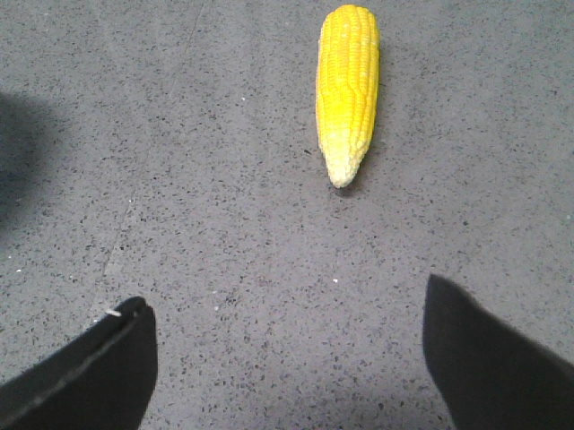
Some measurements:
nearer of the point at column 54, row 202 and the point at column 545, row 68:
the point at column 54, row 202
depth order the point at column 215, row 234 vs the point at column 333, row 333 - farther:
the point at column 215, row 234
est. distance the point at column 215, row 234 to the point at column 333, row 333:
4 inches
